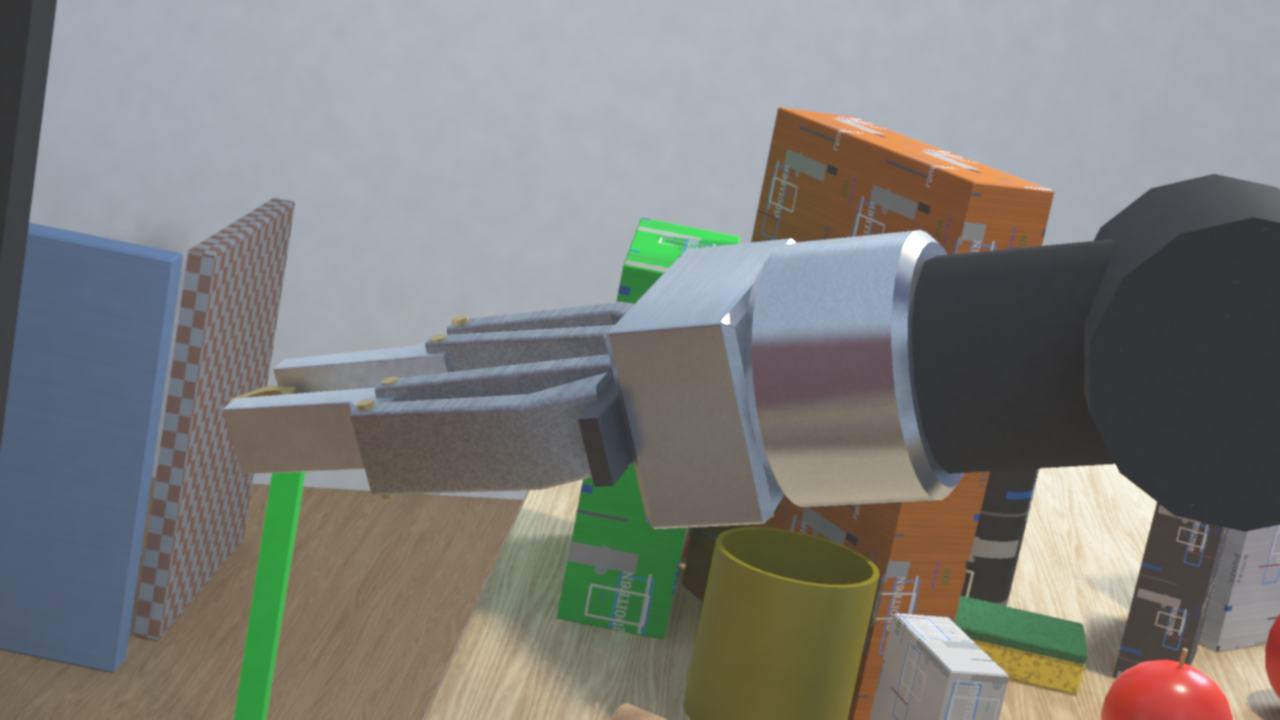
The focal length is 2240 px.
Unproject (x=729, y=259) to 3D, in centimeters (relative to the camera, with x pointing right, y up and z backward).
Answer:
(2.4, 2.6, -58.9)

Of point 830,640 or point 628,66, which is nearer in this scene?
point 830,640

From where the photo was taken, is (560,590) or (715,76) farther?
(715,76)

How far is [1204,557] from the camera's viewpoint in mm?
1275

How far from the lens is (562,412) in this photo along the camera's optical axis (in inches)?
22.20

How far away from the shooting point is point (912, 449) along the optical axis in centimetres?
53.6

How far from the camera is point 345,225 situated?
4251 mm

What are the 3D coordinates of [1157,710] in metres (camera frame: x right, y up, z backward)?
(0.261, -0.177, -1.128)

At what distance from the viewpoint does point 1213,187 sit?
0.542m

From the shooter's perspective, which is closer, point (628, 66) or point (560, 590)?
point (560, 590)

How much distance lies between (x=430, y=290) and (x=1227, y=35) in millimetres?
1848

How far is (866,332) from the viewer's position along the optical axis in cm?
53.4

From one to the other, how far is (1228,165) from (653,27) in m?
1.425

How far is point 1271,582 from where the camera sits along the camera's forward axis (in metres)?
1.403

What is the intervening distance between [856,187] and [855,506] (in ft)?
0.551

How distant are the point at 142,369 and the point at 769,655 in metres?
2.280

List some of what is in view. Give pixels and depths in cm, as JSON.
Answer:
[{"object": "mug", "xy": [780, 628], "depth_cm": 108.6}]

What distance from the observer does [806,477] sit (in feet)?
1.807
